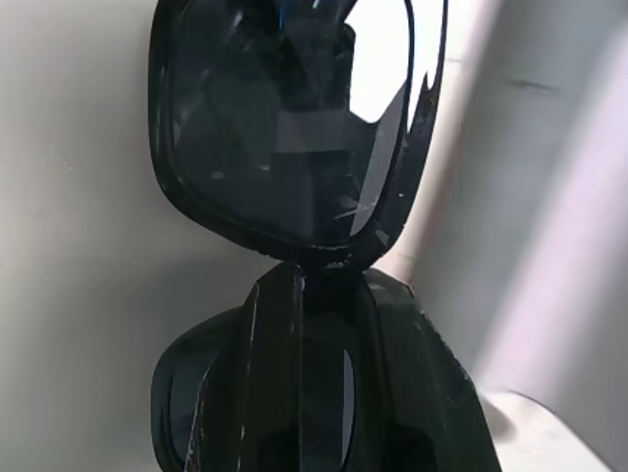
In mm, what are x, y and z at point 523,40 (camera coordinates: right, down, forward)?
(52, -49, 147)

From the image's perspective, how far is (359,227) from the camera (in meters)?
0.116

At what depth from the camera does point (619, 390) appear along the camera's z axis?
7.97 inches

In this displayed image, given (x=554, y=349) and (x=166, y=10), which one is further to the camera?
(x=554, y=349)

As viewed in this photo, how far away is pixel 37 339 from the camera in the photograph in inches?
5.51

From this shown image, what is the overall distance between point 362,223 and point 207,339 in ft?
0.135

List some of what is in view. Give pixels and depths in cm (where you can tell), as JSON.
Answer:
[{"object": "grey glasses case", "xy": [596, 197]}, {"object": "black sunglasses", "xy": [296, 109], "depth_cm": 10.8}]

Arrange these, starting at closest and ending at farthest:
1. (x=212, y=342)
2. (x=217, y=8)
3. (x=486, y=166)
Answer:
(x=217, y=8) → (x=212, y=342) → (x=486, y=166)

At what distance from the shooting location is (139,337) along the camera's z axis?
15.2 cm

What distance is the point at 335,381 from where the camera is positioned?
0.121 m

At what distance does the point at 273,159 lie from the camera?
0.110m

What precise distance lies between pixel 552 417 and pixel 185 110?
0.720 feet

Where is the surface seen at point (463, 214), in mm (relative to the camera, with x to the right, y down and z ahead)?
(41, -6, 162)

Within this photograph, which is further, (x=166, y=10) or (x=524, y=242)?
(x=524, y=242)

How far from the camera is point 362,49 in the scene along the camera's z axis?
105 millimetres

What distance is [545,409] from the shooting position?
0.250 metres

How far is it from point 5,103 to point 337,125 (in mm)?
69

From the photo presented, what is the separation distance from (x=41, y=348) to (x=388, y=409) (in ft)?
0.330
